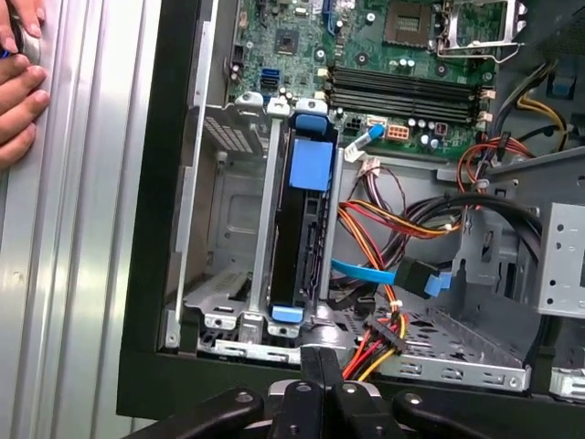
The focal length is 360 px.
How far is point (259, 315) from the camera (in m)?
0.201
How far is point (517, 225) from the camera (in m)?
0.253
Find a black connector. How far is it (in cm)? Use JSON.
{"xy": [372, 324], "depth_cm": 18.6}
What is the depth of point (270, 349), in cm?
18.8
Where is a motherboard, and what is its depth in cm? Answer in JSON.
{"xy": [364, 57], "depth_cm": 33.5}
